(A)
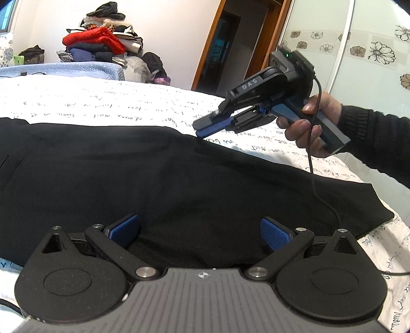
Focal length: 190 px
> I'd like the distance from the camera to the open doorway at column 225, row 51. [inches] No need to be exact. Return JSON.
{"result_in": 132}
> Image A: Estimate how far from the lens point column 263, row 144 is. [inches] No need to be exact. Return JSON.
{"result_in": 16}
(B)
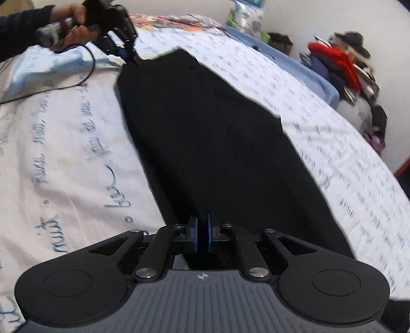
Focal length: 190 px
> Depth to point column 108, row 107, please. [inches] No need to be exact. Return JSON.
{"result_in": 9}
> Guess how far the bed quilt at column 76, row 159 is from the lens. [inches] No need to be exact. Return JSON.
{"result_in": 6}
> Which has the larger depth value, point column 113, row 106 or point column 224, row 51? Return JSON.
{"result": "point column 224, row 51"}
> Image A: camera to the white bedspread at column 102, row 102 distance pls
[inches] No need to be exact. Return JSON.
{"result_in": 14}
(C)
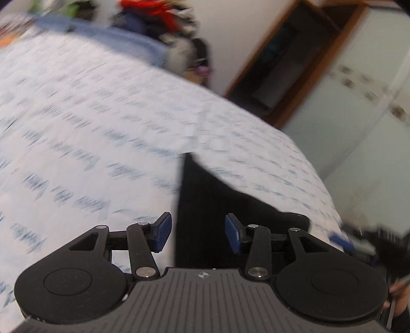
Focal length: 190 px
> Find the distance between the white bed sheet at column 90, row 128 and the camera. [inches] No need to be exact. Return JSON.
{"result_in": 10}
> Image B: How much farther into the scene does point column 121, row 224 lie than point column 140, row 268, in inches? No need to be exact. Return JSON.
{"result_in": 3}
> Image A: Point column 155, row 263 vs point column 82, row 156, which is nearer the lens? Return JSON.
{"result": "point column 155, row 263"}
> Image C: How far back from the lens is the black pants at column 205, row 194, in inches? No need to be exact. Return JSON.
{"result_in": 11}
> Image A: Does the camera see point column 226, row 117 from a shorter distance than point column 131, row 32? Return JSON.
{"result": true}
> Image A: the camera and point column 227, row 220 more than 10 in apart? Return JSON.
{"result": false}
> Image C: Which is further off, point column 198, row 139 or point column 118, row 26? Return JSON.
{"result": "point column 118, row 26"}
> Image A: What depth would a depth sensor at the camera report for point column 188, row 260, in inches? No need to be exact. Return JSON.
{"result_in": 5}
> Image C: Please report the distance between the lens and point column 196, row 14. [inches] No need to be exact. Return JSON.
{"result_in": 69}
